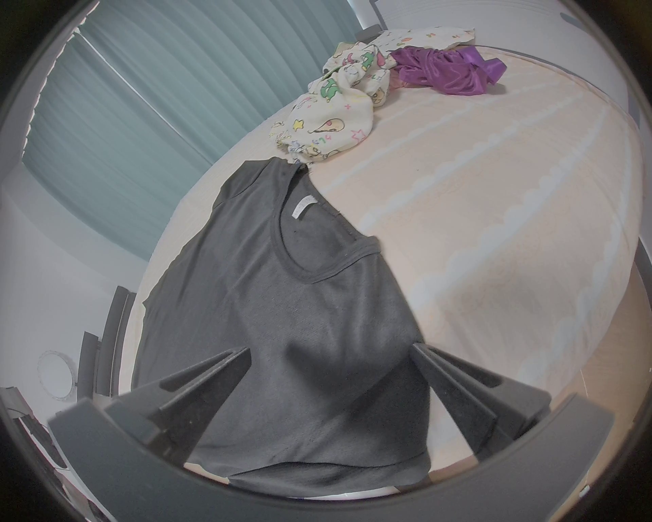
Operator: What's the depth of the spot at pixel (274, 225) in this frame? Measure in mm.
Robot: The camera is 197 mm from the spot at pixel (274, 225).
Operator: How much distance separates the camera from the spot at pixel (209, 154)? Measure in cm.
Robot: It's 121.1 cm away.
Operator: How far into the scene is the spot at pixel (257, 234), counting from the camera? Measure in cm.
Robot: About 20.5 cm from the camera.
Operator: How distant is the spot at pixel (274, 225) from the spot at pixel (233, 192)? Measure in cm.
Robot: Approximately 19.8 cm.
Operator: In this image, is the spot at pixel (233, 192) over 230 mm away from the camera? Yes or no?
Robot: Yes
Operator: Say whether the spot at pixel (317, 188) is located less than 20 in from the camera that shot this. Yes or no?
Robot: Yes
